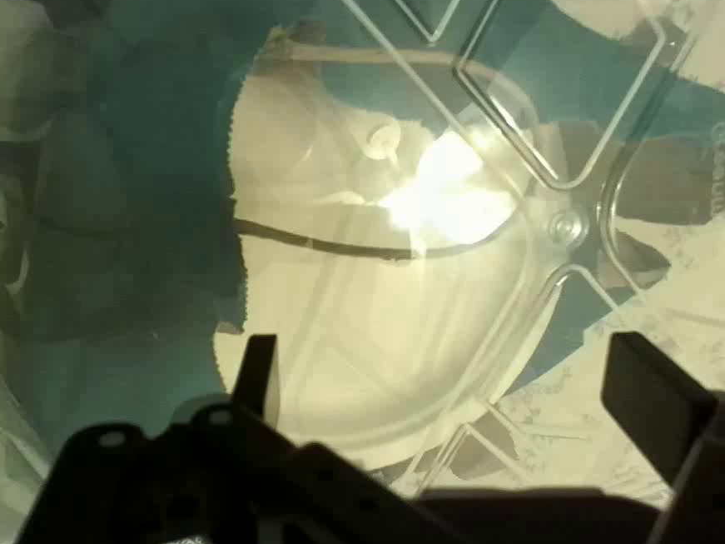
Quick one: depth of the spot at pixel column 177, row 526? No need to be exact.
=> Approximately 11 centimetres.
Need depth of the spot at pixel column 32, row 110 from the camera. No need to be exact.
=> Approximately 21 centimetres.
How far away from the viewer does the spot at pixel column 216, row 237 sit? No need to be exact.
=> Approximately 24 centimetres.
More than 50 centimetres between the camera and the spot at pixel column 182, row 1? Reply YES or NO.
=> NO.
